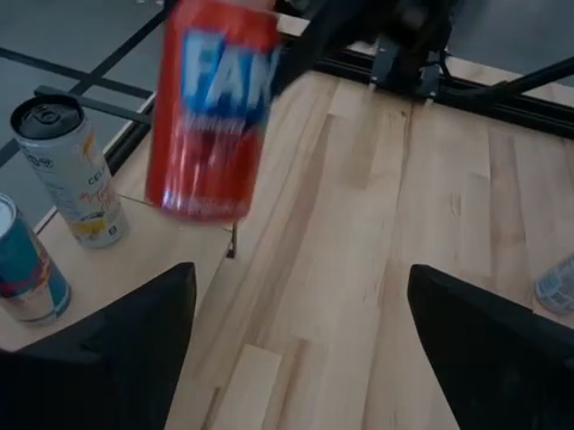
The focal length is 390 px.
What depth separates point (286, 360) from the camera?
1.332 feet

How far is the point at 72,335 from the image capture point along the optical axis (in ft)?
0.200

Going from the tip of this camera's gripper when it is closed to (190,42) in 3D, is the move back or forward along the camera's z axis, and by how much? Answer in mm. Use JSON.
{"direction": "forward", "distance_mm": 79}

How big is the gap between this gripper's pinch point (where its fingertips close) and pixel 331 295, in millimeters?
360

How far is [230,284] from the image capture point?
452 mm

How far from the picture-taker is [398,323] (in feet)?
1.469

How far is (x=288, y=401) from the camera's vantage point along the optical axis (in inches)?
15.02

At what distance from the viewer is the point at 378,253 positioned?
0.504m

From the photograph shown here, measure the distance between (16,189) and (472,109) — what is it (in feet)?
5.358

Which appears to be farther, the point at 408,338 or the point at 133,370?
the point at 408,338

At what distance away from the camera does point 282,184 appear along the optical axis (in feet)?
1.831

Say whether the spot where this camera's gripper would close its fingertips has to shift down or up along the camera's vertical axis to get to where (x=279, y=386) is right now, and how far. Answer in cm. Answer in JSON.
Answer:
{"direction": "down", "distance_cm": 15.4}

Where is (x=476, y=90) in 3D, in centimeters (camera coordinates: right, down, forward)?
(34.3, -22.6, 70.8)

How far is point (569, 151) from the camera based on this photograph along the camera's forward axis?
27.05 inches

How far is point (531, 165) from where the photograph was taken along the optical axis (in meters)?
0.649

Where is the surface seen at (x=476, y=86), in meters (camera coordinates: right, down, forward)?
(0.358, -0.243, 0.739)

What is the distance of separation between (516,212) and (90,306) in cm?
57.8

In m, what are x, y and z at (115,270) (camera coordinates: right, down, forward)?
(-0.178, 0.058, 0.394)

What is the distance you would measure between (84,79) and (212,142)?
2197 millimetres

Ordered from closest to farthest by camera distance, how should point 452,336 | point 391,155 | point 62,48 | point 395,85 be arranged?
point 452,336 → point 391,155 → point 395,85 → point 62,48

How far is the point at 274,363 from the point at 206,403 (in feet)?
0.254

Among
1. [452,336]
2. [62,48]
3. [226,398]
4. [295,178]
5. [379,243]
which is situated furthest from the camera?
[62,48]

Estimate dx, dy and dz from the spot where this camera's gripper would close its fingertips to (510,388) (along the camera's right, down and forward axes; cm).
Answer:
(3.4, 1.2, -3.8)

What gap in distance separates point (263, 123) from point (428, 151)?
0.492 meters

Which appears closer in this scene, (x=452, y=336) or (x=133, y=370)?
(x=133, y=370)

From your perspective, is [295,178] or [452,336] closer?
[452,336]

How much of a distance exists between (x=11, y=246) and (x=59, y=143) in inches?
3.31
